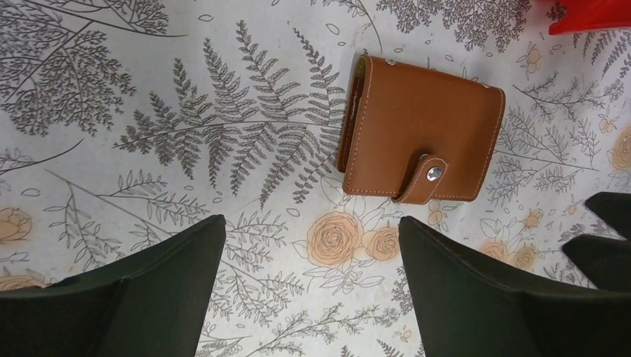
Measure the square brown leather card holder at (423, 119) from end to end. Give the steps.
Physical span ≈ 8.2 cm
Edge pixels: (406, 202), (432, 70)
Apparent span = √((432 − 406)² + (202 − 70)²) = 135 px
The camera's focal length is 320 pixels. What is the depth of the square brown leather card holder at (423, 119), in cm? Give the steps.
Distance = focal length × physical span / apparent span = 320 × 8.2 / 135 = 19.4 cm
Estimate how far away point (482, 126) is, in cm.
20.7
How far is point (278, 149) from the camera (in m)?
0.186
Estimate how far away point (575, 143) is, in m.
0.264
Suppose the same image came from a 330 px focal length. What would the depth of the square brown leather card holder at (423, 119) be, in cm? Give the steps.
Distance = focal length × physical span / apparent span = 330 × 8.2 / 135 = 20.0 cm
